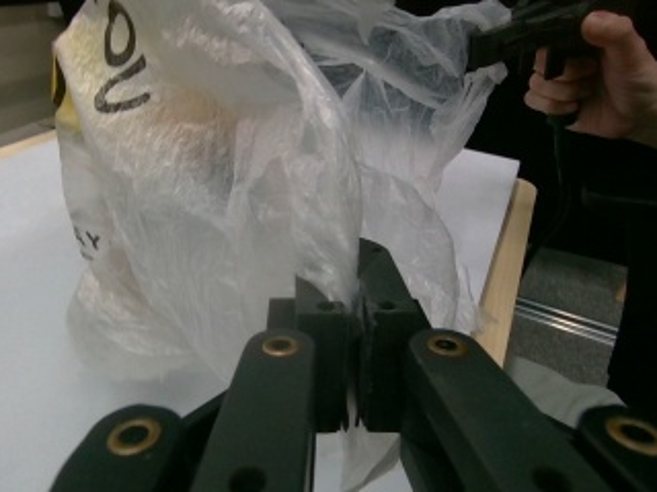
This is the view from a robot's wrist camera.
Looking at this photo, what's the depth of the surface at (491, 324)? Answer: 0.337 m.
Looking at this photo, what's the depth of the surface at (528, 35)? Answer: 0.323 m.
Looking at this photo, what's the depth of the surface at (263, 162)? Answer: 0.111 m.
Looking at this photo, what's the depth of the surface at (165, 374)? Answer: 0.253 m.
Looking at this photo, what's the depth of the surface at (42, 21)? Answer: 1.592 m.
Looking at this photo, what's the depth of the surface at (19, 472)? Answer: 0.201 m.
